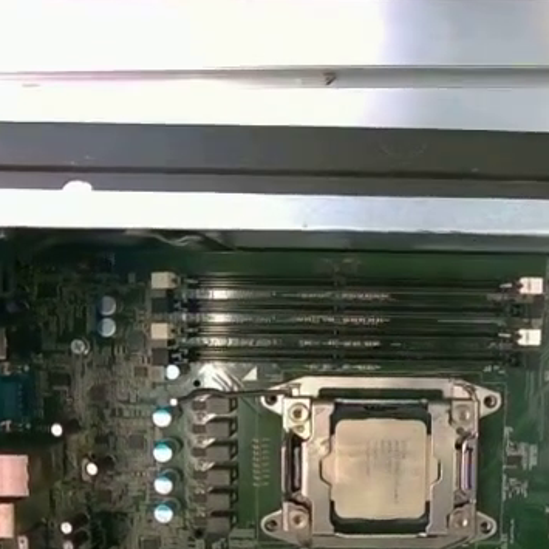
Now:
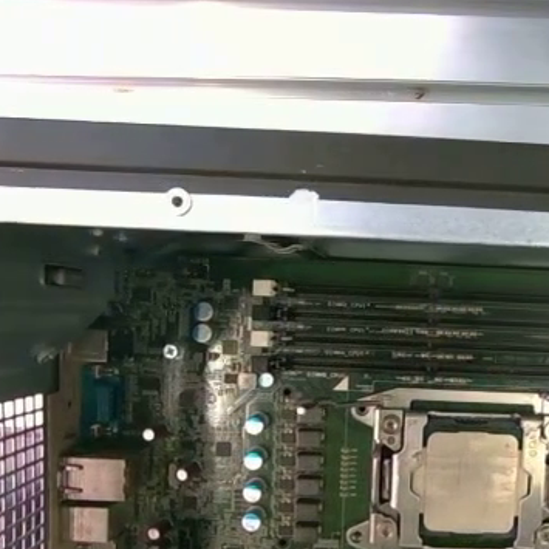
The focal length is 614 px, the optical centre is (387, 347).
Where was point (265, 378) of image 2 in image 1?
[171, 370]
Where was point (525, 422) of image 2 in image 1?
[432, 407]
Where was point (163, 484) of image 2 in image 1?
[77, 479]
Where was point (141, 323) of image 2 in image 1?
[48, 319]
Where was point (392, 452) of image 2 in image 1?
[301, 440]
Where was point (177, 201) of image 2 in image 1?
out of view
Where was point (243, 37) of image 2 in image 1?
[146, 28]
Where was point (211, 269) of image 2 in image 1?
[116, 263]
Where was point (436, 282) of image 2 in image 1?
[341, 269]
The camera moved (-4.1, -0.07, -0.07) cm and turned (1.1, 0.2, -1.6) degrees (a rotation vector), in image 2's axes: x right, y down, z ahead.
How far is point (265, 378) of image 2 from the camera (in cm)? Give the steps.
Same point in image 1: (171, 370)
Lens distortion: small
Without the rotation = (171, 370) rotated by (-1.1, -0.2, 1.6) degrees = (168, 376)
Disparity in x = 168 - 265 = -97 px
Pixels from centre = 168 - 387 = -219 px
Depth = (focal length · move right - pixels from centre · move ahead) / disparity = (614 · (-4.1) - (-219) · (-0.07)) / (-97) = (-2517.4 - 15.33) / (-97) = -2532.73 / (-97) = 26.1 cm
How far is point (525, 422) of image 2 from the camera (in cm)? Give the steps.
Same point in image 1: (432, 407)
Lens distortion: small
Without the rotation = (432, 407) rotated by (-1.1, -0.2, 1.6) degrees = (428, 420)
Disparity in x = 428 - 525 = -97 px
Pixels from centre = 428 - 387 = 41 px
Depth = (focal length · move right - pixels from centre · move ahead) / disparity = (614 · (-4.1) - 41 · (-0.07)) / (-97) = (-2517.4 - (-2.87)) / (-97) = -2514.53 / (-97) = 25.9 cm
